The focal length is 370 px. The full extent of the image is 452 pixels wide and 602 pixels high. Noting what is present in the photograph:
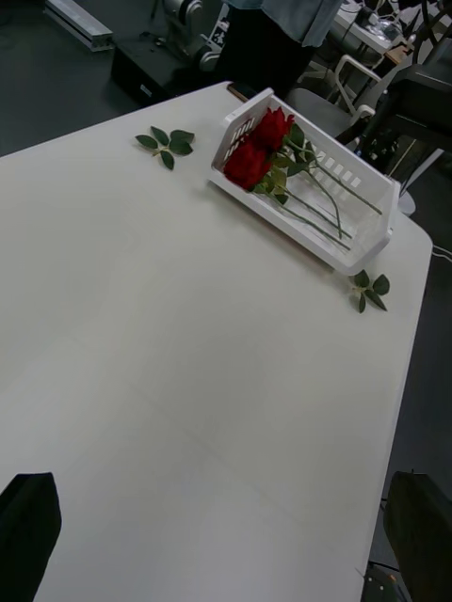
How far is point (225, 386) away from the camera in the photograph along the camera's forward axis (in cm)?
49.3

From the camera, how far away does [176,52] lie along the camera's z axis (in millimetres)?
2198

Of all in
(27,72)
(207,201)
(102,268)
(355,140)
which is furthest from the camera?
(27,72)

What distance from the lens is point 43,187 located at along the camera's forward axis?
21.61 inches

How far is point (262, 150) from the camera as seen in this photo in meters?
0.711

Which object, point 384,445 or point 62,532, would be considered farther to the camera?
point 384,445

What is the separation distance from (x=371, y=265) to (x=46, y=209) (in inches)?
25.40

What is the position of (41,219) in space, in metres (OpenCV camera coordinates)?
(-0.256, -0.115, 0.516)

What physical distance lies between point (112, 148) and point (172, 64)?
189.0 centimetres

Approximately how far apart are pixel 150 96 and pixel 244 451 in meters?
2.131

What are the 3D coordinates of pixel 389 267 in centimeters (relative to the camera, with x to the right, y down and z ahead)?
(37.7, -7.7, 83.9)

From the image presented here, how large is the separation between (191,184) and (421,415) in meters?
1.612

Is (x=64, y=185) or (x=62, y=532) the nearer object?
(x=62, y=532)

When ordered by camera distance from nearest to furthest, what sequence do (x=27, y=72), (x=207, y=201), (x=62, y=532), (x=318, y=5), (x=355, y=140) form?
(x=62, y=532), (x=207, y=201), (x=318, y=5), (x=355, y=140), (x=27, y=72)

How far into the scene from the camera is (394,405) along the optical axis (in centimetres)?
60.4

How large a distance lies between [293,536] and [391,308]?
495 mm

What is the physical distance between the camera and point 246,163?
0.671 m

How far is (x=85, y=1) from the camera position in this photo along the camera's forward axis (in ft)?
8.325

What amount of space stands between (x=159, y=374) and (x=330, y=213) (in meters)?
0.571

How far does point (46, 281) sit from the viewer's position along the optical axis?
46.8cm

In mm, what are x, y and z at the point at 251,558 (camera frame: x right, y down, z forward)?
(30, 276, 391)

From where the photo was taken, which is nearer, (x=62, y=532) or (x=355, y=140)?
(x=62, y=532)

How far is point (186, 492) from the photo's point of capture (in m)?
0.400
